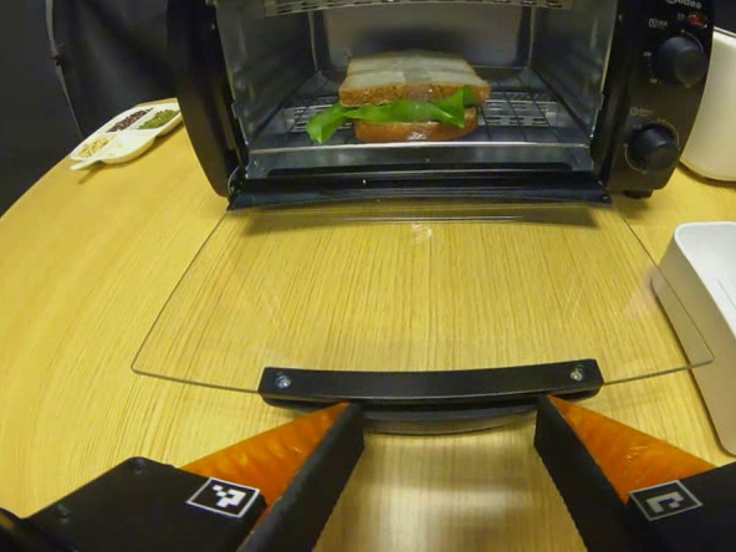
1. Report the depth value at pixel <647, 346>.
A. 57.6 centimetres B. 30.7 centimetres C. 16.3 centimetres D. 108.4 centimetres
C. 16.3 centimetres
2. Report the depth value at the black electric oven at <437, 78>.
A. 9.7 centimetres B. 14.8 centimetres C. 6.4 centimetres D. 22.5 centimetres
D. 22.5 centimetres
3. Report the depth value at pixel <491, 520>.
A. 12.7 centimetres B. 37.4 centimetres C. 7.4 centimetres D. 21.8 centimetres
A. 12.7 centimetres
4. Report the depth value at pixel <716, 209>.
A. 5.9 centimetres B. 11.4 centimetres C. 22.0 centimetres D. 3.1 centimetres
C. 22.0 centimetres
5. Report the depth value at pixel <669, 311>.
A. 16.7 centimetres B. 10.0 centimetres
A. 16.7 centimetres
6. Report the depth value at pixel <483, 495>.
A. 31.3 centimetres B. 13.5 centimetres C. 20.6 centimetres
B. 13.5 centimetres
